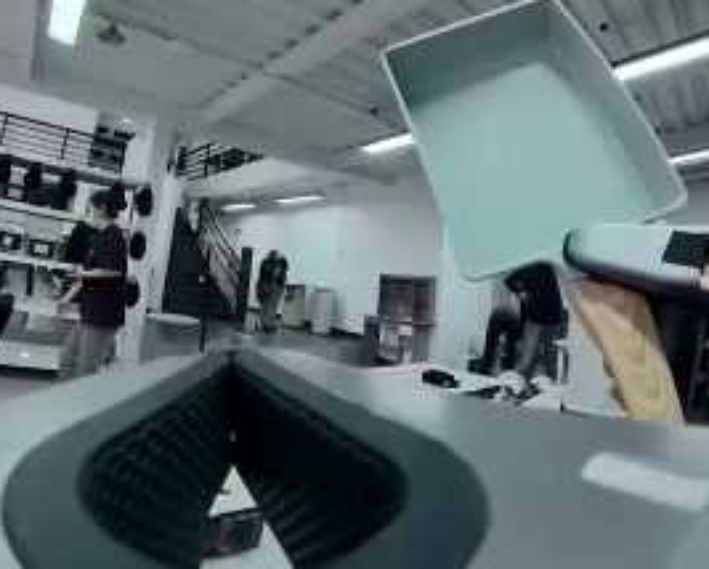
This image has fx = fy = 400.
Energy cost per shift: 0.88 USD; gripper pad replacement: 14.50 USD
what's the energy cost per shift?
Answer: 0.88 USD per shift
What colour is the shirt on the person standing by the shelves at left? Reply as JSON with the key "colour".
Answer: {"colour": "black"}
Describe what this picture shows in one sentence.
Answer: A wrist-camera view of a large indoor workspace with dark gripper fingers in front, a pale blue-green square pan with a wooden handle held up at right, and several people, shelves and a staircase in the background.
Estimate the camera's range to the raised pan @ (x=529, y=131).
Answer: ~0.29 m
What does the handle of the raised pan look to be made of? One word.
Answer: Wood
